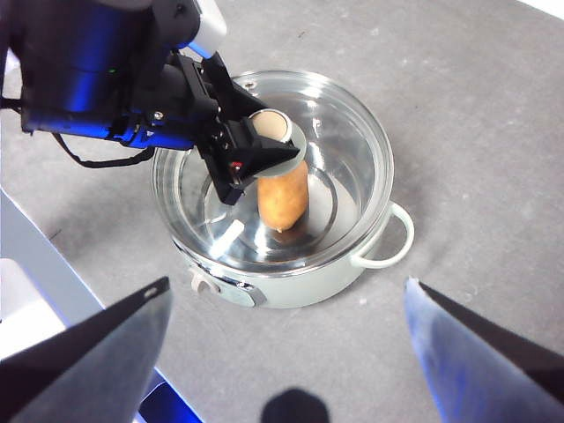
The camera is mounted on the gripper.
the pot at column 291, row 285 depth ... 14.8 in.
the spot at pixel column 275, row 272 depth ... 14.1 in.
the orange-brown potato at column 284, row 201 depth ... 16.7 in.
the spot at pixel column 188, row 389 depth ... 17.6 in.
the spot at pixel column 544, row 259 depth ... 18.7 in.
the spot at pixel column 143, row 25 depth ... 9.6 in.
